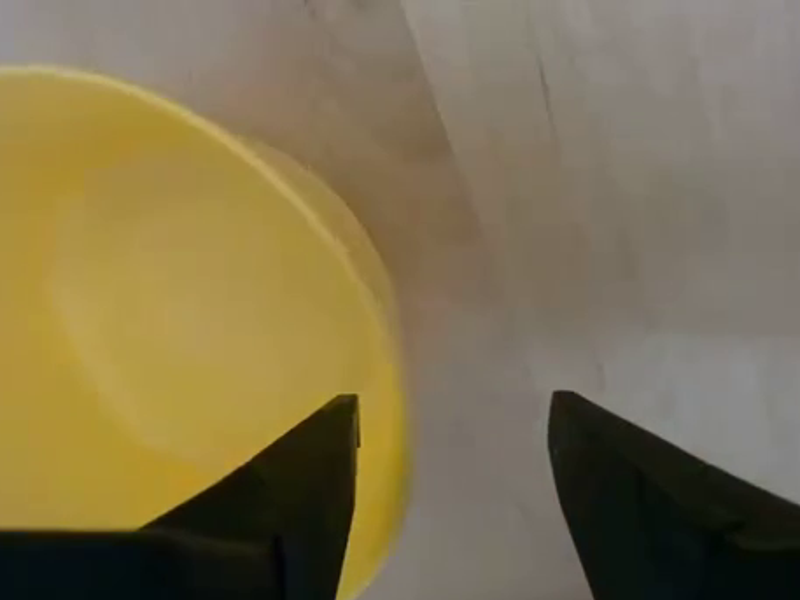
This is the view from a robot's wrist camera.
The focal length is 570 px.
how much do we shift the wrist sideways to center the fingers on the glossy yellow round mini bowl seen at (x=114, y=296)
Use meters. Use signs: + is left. +0.084
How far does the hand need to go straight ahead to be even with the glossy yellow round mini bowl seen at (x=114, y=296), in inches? 1.7
